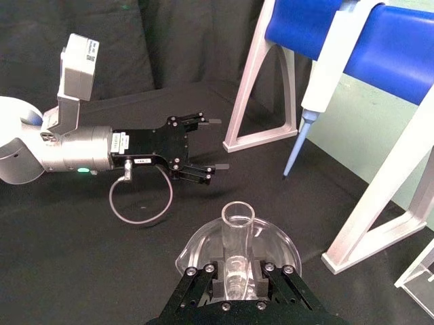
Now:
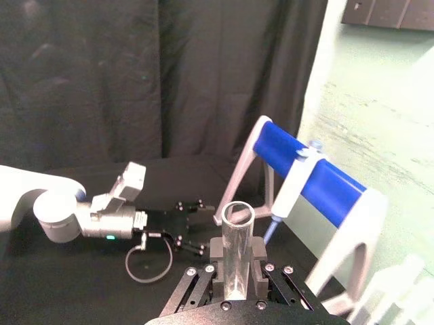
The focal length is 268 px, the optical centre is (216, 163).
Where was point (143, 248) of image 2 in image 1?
[128, 178]
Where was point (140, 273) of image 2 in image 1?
[134, 215]
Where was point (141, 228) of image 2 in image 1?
[121, 152]
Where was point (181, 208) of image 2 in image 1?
[175, 124]
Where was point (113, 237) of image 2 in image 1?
[87, 169]
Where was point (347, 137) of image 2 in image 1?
hidden
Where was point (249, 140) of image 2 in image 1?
[259, 25]
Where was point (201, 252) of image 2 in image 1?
[208, 176]
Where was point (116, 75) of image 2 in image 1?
out of view
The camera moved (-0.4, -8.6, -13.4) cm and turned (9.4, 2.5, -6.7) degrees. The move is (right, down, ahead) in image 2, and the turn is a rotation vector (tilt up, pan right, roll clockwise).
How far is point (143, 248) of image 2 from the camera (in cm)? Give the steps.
Same point in image 1: (128, 178)
Lens distortion: small
Corrected for the turn = (128, 178) rotated by (-9.4, -2.5, 6.7) degrees = (109, 212)
Disparity in y = 212 - 248 = -36 px
Pixels from centre = 212 - 163 = 49 px
Depth = (focal length · move down - pixels from centre · move ahead) / disparity = (268 · (-8.6) - 49 · (-13.4)) / (-36) = (-2304.8 - (-656.6)) / (-36) = -1648.2 / (-36) = 45.8 cm
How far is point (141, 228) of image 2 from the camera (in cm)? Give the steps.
Same point in image 1: (121, 152)
Lens distortion: small
Corrected for the turn = (121, 152) rotated by (-9.4, -2.5, 6.7) degrees = (107, 184)
Disparity in y = 184 - 228 = -44 px
Pixels from centre = 184 - 163 = 21 px
Depth = (focal length · move down - pixels from centre · move ahead) / disparity = (268 · (-8.6) - 21 · (-13.4)) / (-44) = (-2304.8 - (-281.4)) / (-44) = -2023.4 / (-44) = 46.0 cm
